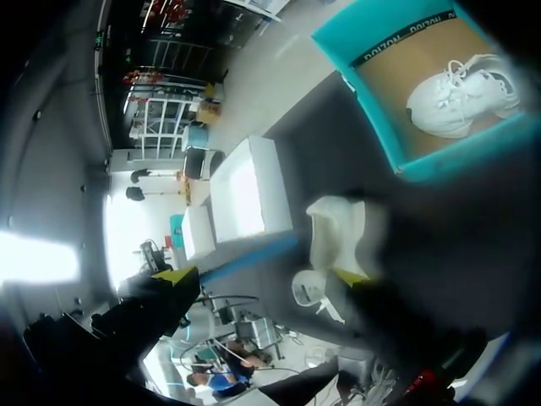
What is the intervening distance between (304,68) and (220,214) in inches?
60.31

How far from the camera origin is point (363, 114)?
0.30m

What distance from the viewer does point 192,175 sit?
1639 millimetres

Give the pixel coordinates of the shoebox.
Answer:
(398, 156)

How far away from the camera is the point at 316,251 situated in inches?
12.62

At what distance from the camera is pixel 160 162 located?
168.59 inches

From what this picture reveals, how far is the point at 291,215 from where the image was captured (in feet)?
1.68

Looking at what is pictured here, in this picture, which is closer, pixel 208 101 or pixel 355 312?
pixel 355 312

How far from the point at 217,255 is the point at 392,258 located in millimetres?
979

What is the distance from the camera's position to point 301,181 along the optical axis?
473 millimetres

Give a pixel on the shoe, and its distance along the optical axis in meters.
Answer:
(338, 229), 0.295 meters

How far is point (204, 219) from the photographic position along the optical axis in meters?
1.12

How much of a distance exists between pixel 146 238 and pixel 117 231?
834mm

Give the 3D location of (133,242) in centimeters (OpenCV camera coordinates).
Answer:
(-322.2, 93.5, 342.5)

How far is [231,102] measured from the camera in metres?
2.53

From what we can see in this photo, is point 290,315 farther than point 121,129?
No

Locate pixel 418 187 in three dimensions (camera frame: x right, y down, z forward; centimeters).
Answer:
(27.3, -3.0, 23.0)

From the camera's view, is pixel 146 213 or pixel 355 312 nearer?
pixel 355 312

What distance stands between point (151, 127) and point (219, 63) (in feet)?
7.09
